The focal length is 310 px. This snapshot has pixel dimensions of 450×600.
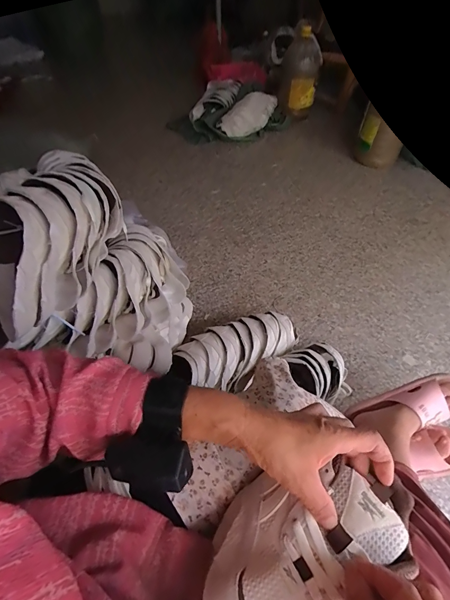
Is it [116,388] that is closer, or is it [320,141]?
[116,388]

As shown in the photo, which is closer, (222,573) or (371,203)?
(222,573)

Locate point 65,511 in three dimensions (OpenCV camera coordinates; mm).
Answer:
(-152, 201, 292)

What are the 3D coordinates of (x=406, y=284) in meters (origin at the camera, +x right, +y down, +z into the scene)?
(0.598, -0.052, 1.009)

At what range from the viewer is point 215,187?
4.177 feet

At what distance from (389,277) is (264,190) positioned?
597 mm

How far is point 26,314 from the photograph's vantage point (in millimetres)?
424

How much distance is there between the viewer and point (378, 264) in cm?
106.0

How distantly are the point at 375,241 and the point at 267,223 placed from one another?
0.401 meters

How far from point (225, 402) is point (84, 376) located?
126 mm

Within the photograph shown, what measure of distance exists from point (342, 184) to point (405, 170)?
31.8 cm

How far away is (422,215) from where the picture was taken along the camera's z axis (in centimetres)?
122.0

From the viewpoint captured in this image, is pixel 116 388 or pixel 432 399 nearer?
pixel 116 388

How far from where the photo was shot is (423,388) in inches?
24.57

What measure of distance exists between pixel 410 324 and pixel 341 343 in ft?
0.764

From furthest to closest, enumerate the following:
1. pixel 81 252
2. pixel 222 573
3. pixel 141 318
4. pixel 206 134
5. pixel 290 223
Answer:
pixel 206 134 → pixel 290 223 → pixel 141 318 → pixel 81 252 → pixel 222 573

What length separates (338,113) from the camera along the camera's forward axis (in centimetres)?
166.3

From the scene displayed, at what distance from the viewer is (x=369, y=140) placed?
136.6 cm

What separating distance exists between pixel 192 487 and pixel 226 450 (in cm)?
5.1

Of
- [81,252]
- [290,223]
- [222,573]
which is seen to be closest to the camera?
[222,573]

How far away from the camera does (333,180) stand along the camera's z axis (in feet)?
4.437

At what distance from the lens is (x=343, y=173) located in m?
1.389

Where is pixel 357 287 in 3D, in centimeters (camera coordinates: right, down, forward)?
(43.1, -3.9, 99.9)
